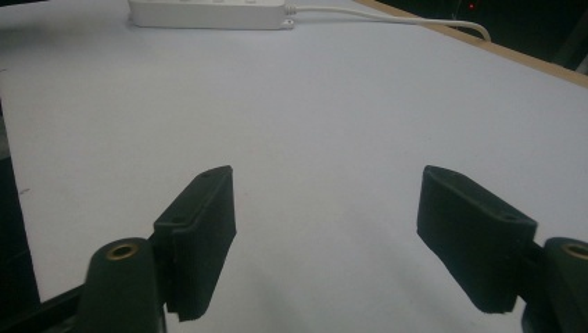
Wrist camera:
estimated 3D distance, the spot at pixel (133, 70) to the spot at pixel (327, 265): 281 mm
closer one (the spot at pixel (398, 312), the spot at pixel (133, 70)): the spot at pixel (398, 312)
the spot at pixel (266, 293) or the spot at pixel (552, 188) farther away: the spot at pixel (552, 188)
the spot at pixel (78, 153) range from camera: 217 mm
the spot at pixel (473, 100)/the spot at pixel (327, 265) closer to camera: the spot at pixel (327, 265)
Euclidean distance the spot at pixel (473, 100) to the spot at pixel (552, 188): 121 mm
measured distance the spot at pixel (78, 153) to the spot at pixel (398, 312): 235 mm
